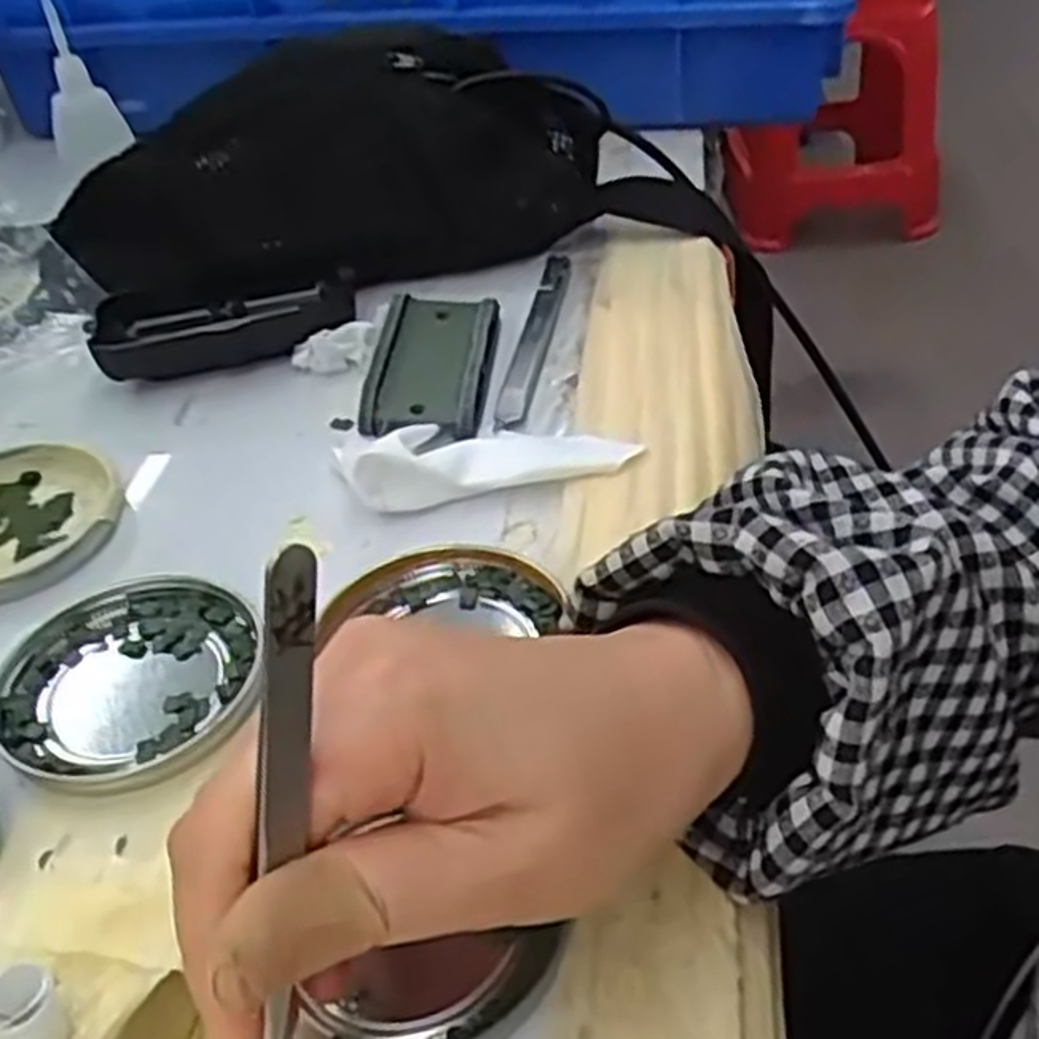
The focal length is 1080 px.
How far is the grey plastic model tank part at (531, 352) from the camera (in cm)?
46.2
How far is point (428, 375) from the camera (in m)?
0.425
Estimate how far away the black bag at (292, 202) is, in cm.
50.0
